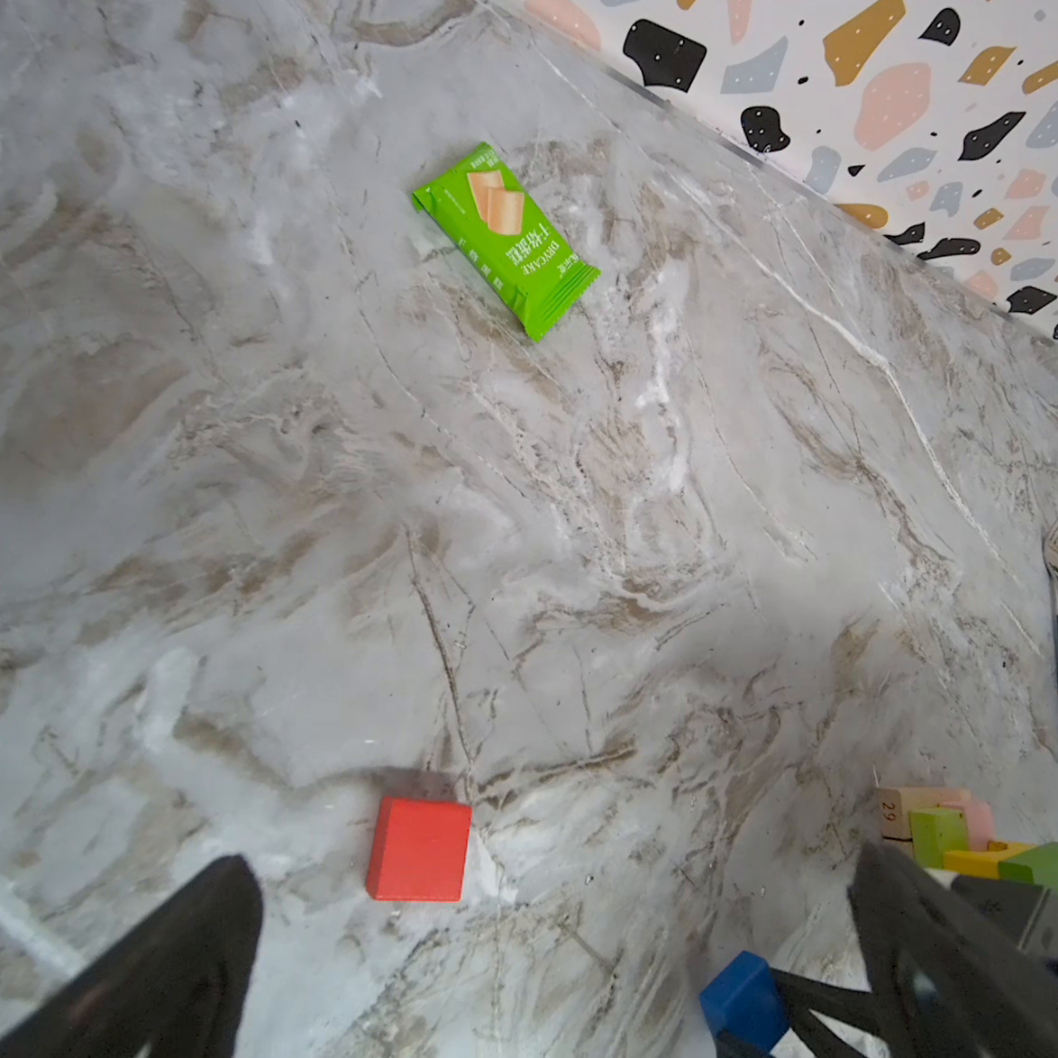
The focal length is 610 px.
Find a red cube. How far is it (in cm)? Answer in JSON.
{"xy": [418, 849], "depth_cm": 21.1}
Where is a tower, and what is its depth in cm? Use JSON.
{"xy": [952, 834], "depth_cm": 34.0}
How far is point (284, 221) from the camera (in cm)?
24.9
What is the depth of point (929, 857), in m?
0.336
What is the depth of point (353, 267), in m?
0.261
